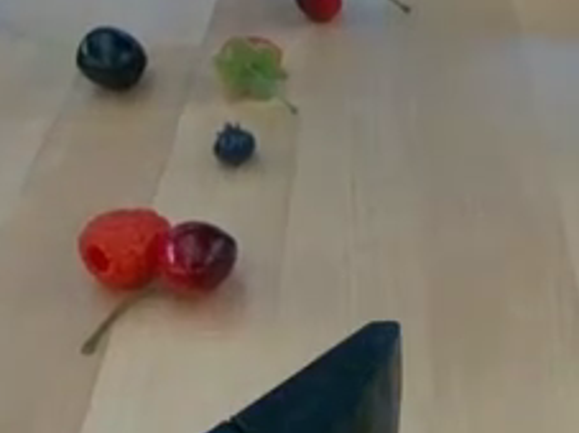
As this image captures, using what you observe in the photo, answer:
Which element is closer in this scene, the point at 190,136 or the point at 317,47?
the point at 190,136

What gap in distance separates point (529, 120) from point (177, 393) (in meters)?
0.17

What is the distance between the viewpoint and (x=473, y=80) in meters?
0.34

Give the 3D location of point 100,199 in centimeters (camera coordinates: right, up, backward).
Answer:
(-6.2, 0.6, -30.4)

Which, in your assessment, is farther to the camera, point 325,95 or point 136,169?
point 325,95

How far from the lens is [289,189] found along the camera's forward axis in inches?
11.67

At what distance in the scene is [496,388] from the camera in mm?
223

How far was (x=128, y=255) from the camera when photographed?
260 millimetres

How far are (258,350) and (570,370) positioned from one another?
0.09 metres

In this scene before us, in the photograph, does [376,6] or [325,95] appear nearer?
[325,95]

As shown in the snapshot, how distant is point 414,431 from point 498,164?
11.7 centimetres

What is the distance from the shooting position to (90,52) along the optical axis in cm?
34.5

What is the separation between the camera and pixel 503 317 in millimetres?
241

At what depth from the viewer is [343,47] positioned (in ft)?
1.19

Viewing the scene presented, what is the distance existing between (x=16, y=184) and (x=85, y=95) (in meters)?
0.06

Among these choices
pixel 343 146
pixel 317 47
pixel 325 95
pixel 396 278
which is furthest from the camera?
pixel 317 47

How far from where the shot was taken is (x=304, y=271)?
0.27 m

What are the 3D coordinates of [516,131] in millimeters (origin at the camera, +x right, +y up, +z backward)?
(87, 33, -308)

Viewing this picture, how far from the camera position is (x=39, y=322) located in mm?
264

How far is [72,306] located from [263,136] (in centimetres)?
9.6

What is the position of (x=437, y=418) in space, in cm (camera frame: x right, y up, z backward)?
(4.0, -5.5, -21.9)

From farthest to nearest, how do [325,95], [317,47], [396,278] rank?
1. [317,47]
2. [325,95]
3. [396,278]

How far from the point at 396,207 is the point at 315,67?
0.10m
